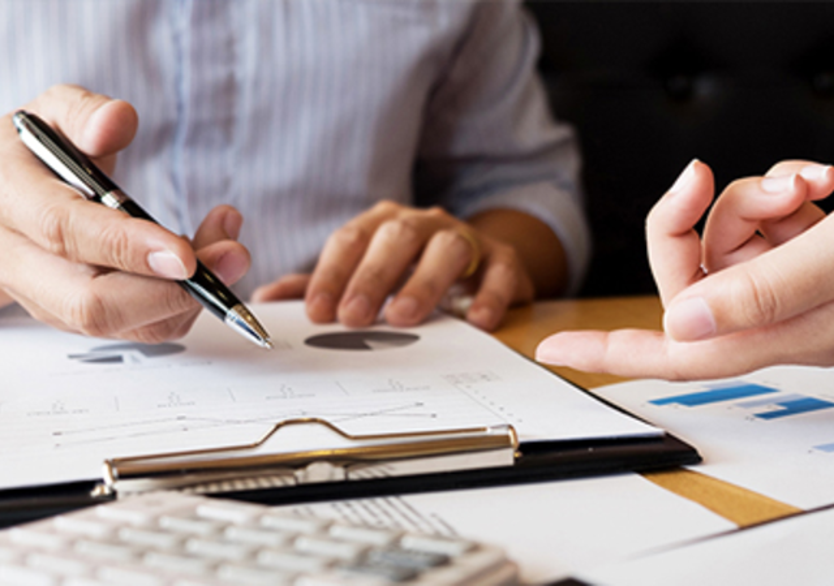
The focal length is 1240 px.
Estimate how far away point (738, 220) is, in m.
0.377
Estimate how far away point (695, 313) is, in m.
0.351
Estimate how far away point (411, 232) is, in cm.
57.1
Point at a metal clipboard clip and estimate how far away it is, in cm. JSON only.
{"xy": [312, 460], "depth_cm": 33.0}
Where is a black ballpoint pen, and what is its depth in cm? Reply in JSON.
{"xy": [123, 202], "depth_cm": 42.8}
